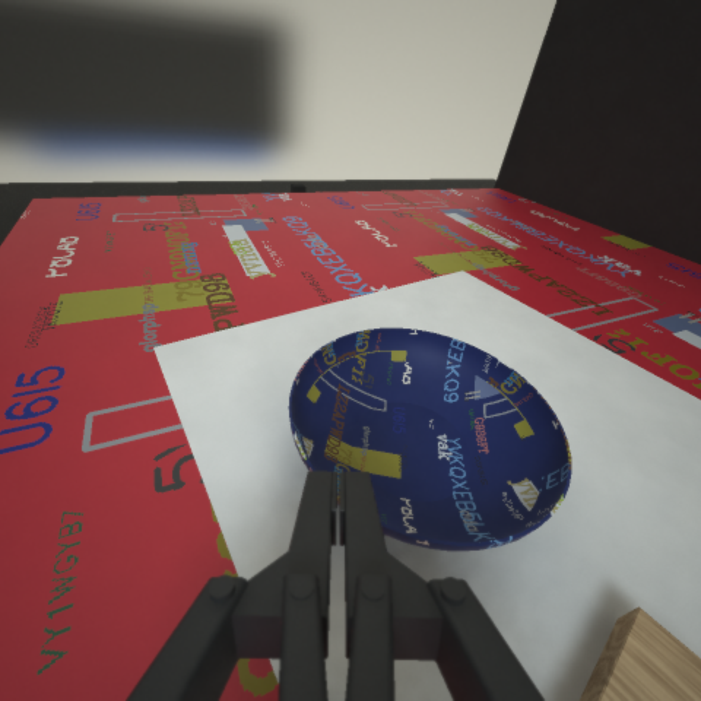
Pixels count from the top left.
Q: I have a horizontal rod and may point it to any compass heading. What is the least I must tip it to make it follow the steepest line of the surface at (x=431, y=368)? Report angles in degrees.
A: About 40°
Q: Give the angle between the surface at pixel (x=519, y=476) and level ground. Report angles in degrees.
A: About 37°
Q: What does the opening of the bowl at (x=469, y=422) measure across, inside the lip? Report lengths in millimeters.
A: About 138 mm
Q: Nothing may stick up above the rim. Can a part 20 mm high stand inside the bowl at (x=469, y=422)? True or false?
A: True
